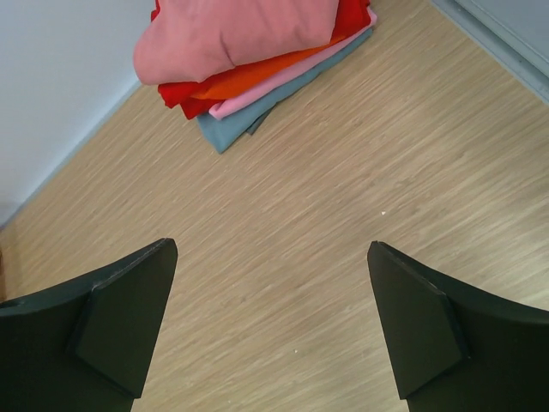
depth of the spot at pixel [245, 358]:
41.0 centimeters
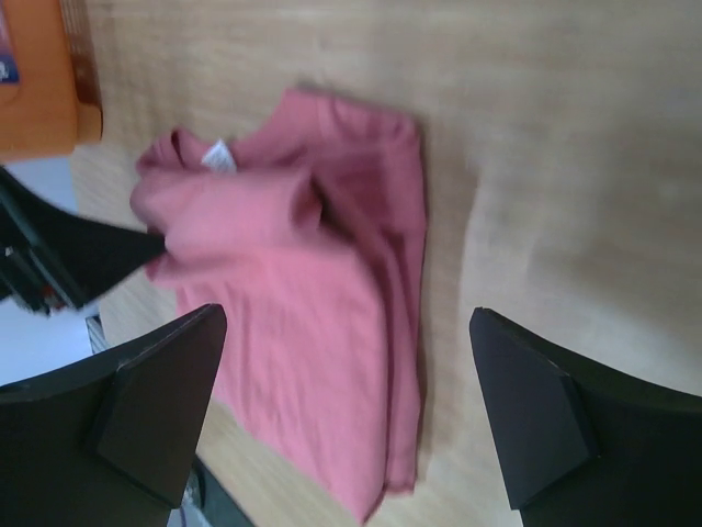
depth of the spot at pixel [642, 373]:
15.1 centimeters
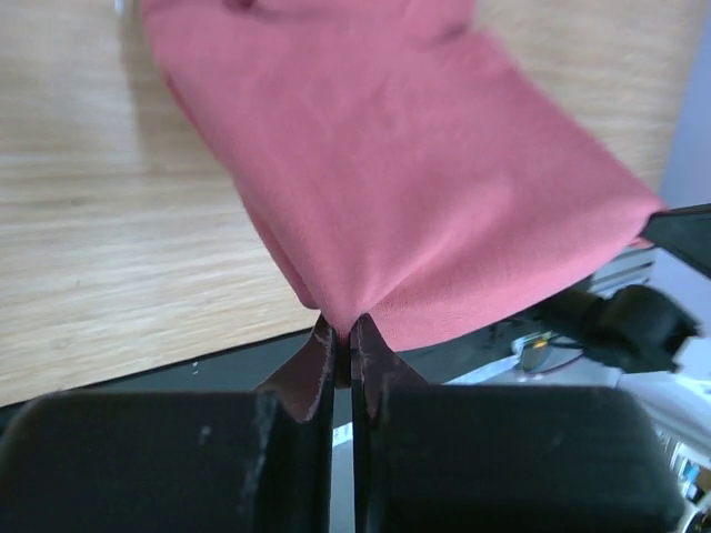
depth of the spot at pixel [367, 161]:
24.3 centimeters
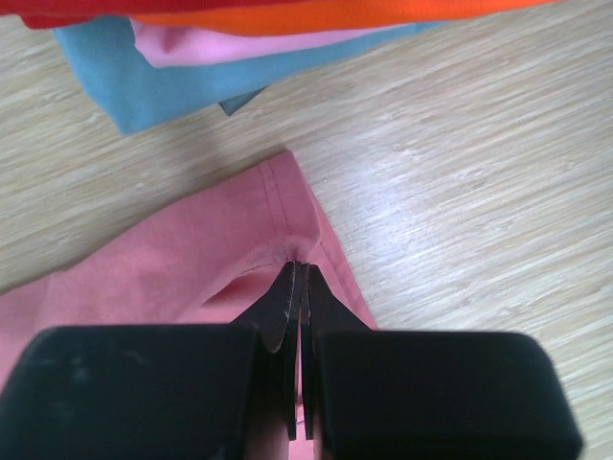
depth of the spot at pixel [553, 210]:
23.8 centimeters
